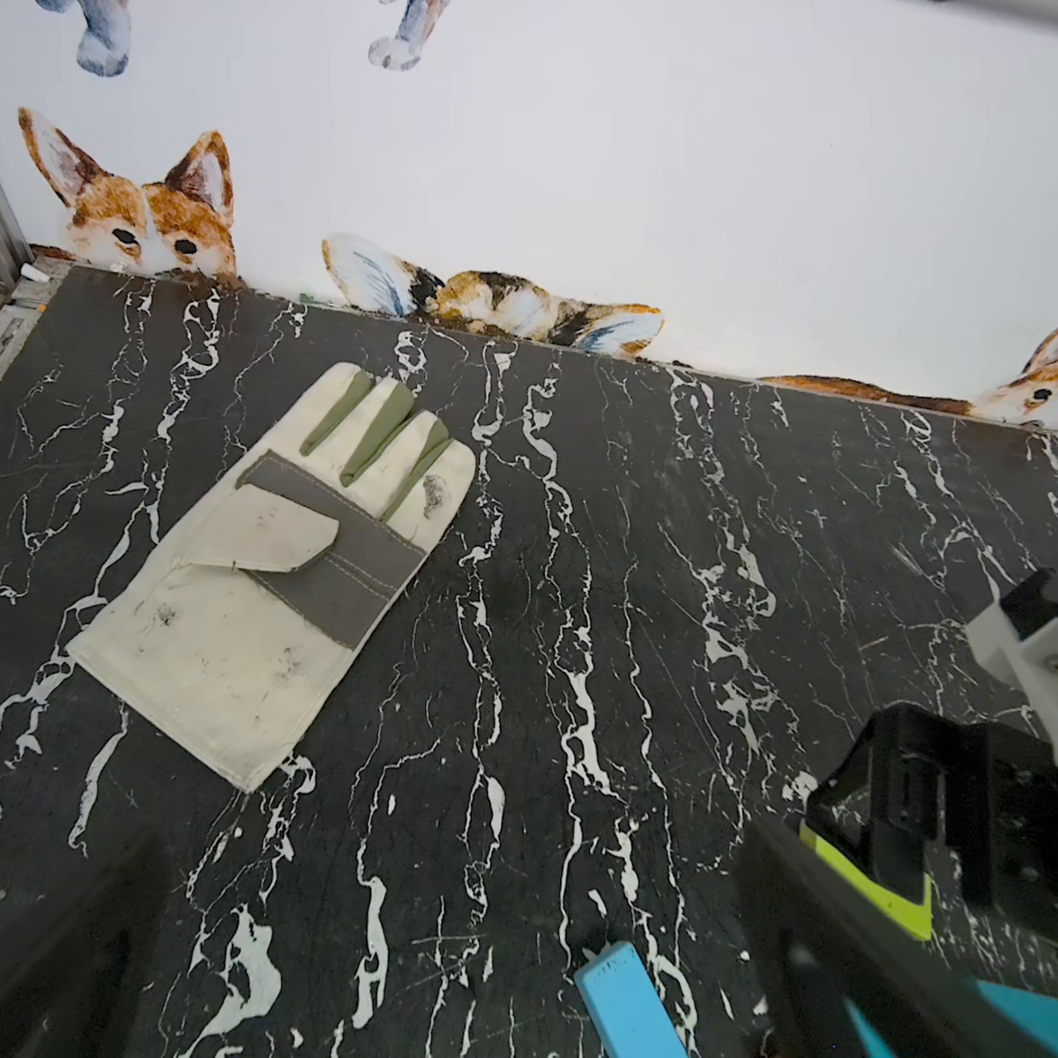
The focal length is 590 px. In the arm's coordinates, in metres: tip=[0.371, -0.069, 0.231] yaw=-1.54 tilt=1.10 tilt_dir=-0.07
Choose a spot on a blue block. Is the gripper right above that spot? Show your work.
Blue block: at (627, 1011)
Where the gripper would land: (368, 927)
Gap right in the image ≈ 0.113 m
Gap up in the image ≈ -0.028 m
Image right, in the arm's axes = (cos(yaw), sin(yaw)) = (cos(-1.54), sin(-1.54)) = (0.031, -1.000)
Image up, in the arm's axes = (-sin(yaw), cos(yaw)) = (1.000, 0.031)
Move = gap right × image right + gap up × image up = 0.113 × (0.031, -1.000) + (-0.028) × (1.000, 0.031) = (-0.024, -0.114) m
Goal = tip + move = (0.371, -0.069) + (-0.024, -0.114) = (0.347, -0.183) m
Length of the move = √((-0.024)² + (-0.114)²) = 0.116 m
Lined up (within 0.02 m)? 0.116 ≥ 0.02, so no
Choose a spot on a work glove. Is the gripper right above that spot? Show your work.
Work glove: at (227, 641)
Where the gripper would land: (368, 927)
Gap right in the image ≈ -0.085 m
Gap up in the image ≈ 0.122 m
Image right, in the arm's axes = (cos(yaw), sin(yaw)) = (cos(-1.54), sin(-1.54)) = (0.031, -1.000)
Image up, in the arm's axes = (-sin(yaw), cos(yaw)) = (1.000, 0.031)
Move = gap right × image right + gap up × image up = -0.085 × (0.031, -1.000) + 0.122 × (1.000, 0.031) = (0.119, 0.089) m
Goal = tip + move = (0.371, -0.069) + (0.119, 0.089) = (0.490, 0.020) m
Length of the move = √(0.119² + 0.089²) = 0.149 m
Lined up (within 0.02 m)? 0.149 ≥ 0.02, so no
